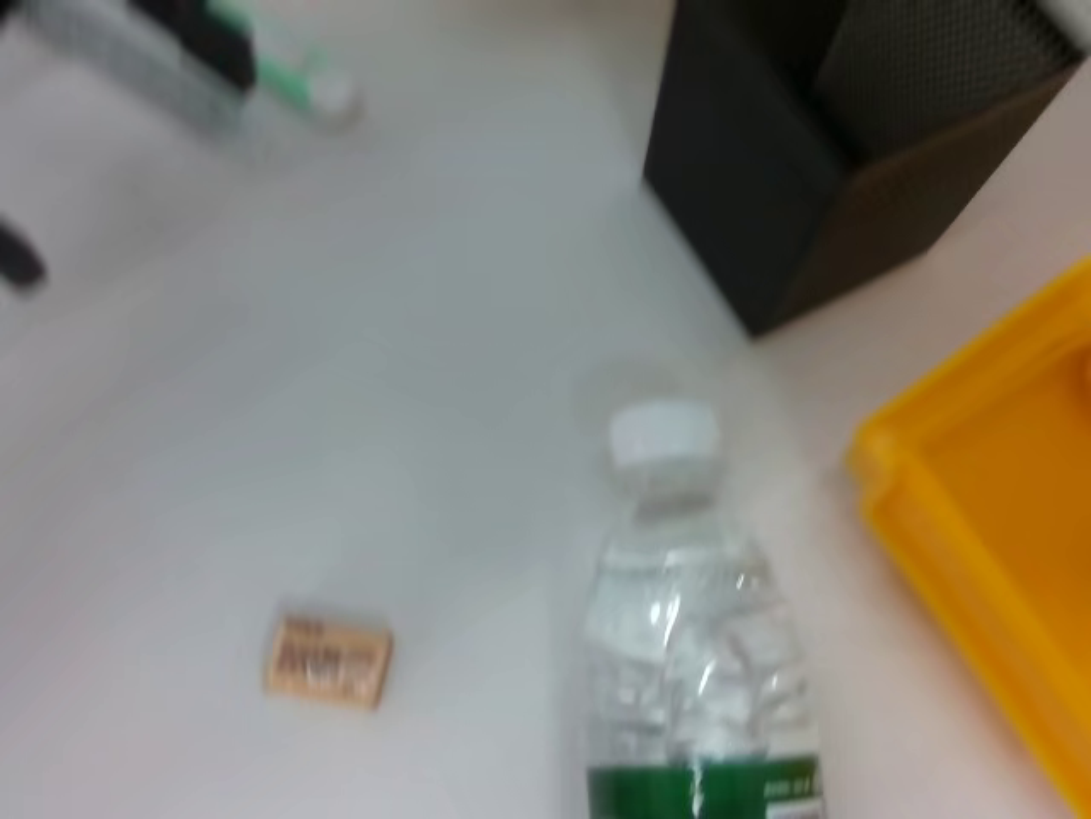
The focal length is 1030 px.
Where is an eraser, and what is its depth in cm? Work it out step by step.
Position in the image: (328, 659)
Endpoints: (267, 649), (386, 669)
Size in the image = √((386 − 267)² + (669 − 649)²) = 121 px
Real size ≈ 3.4 cm
Distance = focal length × real size ÷ size in the image = 1030 × 3.4 ÷ 121 = 28.9 cm
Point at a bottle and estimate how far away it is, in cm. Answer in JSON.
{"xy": [682, 649], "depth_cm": 26.5}
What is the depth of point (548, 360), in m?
0.330
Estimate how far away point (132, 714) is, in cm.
29.4
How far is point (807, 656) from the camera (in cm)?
30.4
